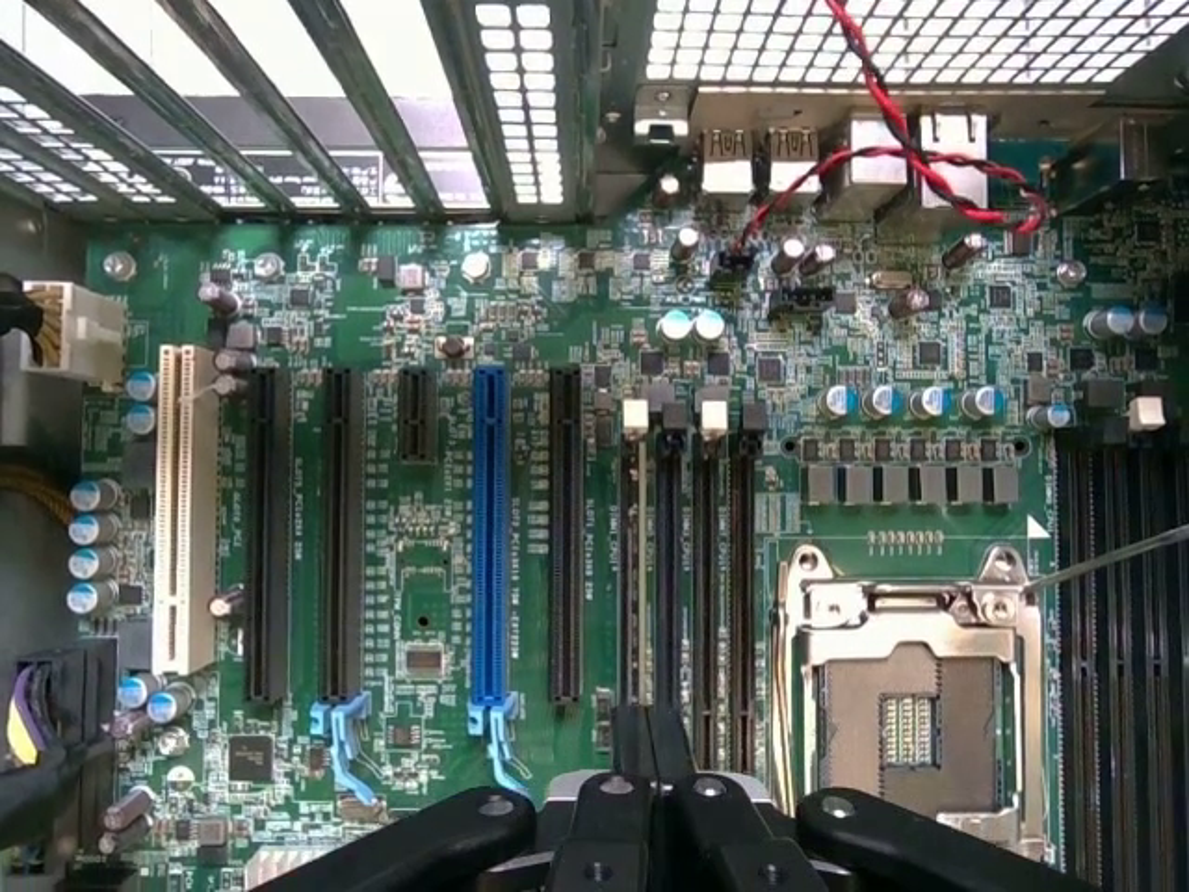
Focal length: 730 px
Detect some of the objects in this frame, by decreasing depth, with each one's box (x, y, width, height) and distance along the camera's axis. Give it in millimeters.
- black RAM slot: [691, 439, 30, 332]; 204 mm
- black PCIe slot: [617, 442, 24, 262]; 204 mm
- black PCIe slot: [548, 366, 37, 340]; 203 mm
- black PCIe slot: [728, 433, 30, 340]; 203 mm
- silver capacitor: [1083, 307, 52, 33]; 202 mm
- silver capacitor: [960, 387, 40, 35]; 200 mm
- silver capacitor: [862, 385, 39, 35]; 200 mm
- black RAM slot: [243, 368, 51, 336]; 199 mm
- silver capacitor: [940, 232, 48, 39]; 199 mm
- black RAM slot: [398, 366, 40, 99]; 199 mm
- silver capacitor: [799, 243, 37, 34]; 198 mm
- silver capacitor: [671, 227, 29, 37]; 198 mm
- silver capacitor: [771, 236, 35, 41]; 198 mm
- black PCIe slot: [654, 433, 30, 277]; 198 mm
- green motherboard: [84, 208, 1105, 684]; 198 mm
- silver capacitor: [197, 282, 45, 34]; 197 mm
- black PCIe slot: [318, 368, 46, 333]; 197 mm
- silver capacitor: [102, 784, 54, 49]; 196 mm
- silver capacitor: [69, 478, 52, 35]; 194 mm
- white PCI slot: [152, 346, 67, 329]; 189 mm

